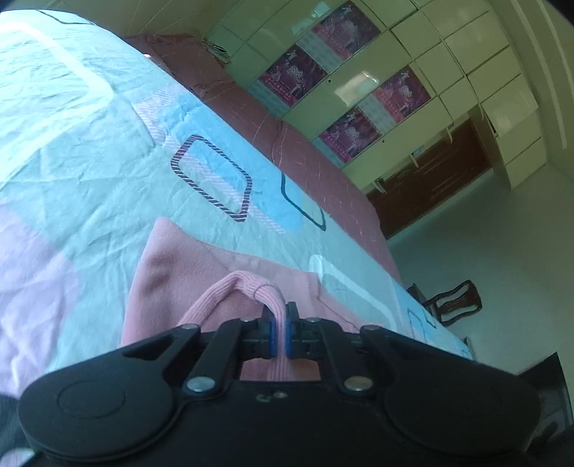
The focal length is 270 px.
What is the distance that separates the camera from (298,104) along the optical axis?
2.07m

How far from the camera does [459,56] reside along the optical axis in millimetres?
1536

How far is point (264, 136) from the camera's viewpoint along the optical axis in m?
1.32

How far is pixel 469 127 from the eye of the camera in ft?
7.83

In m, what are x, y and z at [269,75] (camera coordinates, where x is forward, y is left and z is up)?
(1.916, 0.100, 1.396)

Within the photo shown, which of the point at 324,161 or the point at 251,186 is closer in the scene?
the point at 251,186

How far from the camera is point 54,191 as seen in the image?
0.422 ft

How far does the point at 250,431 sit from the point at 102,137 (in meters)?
0.24

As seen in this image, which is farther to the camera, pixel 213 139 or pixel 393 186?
pixel 393 186

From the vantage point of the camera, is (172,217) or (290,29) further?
(290,29)

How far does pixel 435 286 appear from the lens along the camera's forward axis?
2692mm

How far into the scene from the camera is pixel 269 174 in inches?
15.62

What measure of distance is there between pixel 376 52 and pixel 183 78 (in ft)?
5.42

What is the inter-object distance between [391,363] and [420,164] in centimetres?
335.4

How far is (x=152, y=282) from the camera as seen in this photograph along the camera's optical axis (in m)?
0.16

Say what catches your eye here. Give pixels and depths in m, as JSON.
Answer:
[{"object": "dark chair", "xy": [452, 302], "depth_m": 2.336}, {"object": "dusty pink quilt", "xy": [287, 144], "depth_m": 1.376}, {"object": "small pink knit garment", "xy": [172, 273], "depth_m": 0.173}, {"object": "pale blue patterned bedsheet", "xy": [90, 144], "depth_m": 0.168}]

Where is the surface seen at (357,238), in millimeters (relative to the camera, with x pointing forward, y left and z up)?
(1269, -370, 26)

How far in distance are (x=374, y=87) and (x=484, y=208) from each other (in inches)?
82.63
